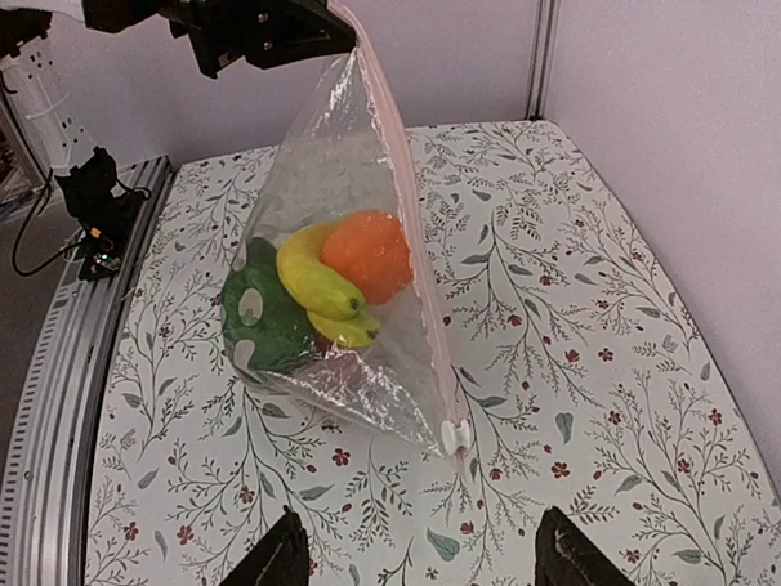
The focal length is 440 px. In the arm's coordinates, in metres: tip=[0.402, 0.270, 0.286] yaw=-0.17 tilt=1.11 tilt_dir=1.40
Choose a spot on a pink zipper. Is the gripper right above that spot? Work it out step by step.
Pink zipper: pixel (391, 125)
Spot straight below the gripper: (418, 581)
Error right in the image ≈ -0.010 m
Error up in the image ≈ 0.183 m
Image right, in the arm's axes = (cos(yaw), sin(yaw)) = (cos(-0.17), sin(-0.17)) = (0.986, -0.169)
Image up, in the arm's axes = (-sin(yaw), cos(yaw)) = (0.169, 0.986)
Move = error right · image right + error up · image up = -0.010 · (0.986, -0.169) + 0.183 · (0.169, 0.986) = (0.021, 0.182) m
New position = tip + move = (0.402, 0.270) + (0.021, 0.182) = (0.423, 0.452) m
Distance to move = √(0.021² + 0.182²) = 0.183 m
Lined up (within 0.02 m)? 0.183 ≥ 0.02, so no
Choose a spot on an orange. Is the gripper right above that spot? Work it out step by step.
Orange: pixel (367, 251)
Spot straight below the gripper: (418, 581)
Error right in the image ≈ -0.034 m
Error up in the image ≈ 0.214 m
Image right, in the arm's axes = (cos(yaw), sin(yaw)) = (cos(-0.17), sin(-0.17)) = (0.986, -0.169)
Image up, in the arm's axes = (-sin(yaw), cos(yaw)) = (0.169, 0.986)
Move = error right · image right + error up · image up = -0.034 · (0.986, -0.169) + 0.214 · (0.169, 0.986) = (0.003, 0.217) m
New position = tip + move = (0.402, 0.270) + (0.003, 0.217) = (0.405, 0.487) m
Distance to move = √(0.003² + 0.217²) = 0.217 m
Lined up (within 0.02 m)? 0.217 ≥ 0.02, so no
